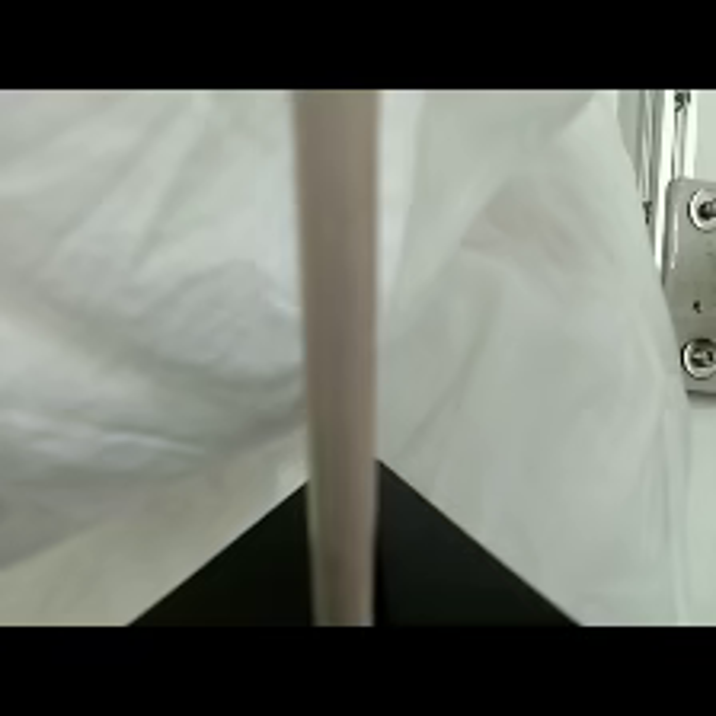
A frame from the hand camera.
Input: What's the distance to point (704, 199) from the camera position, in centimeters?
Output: 36.8 cm
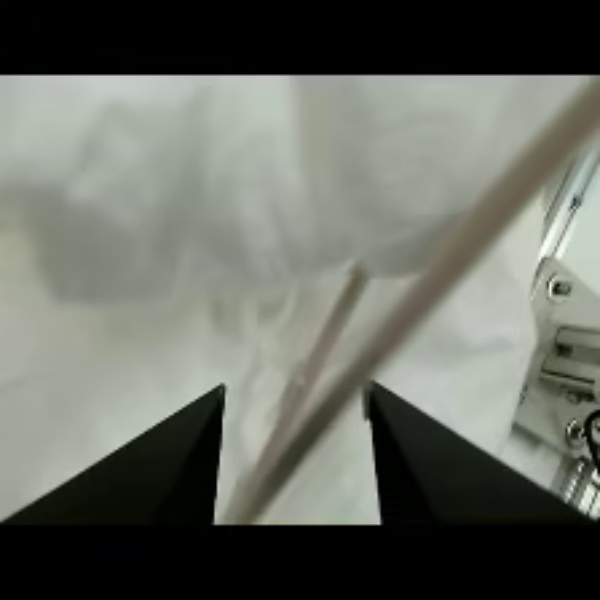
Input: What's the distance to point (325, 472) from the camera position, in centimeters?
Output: 34.0 cm
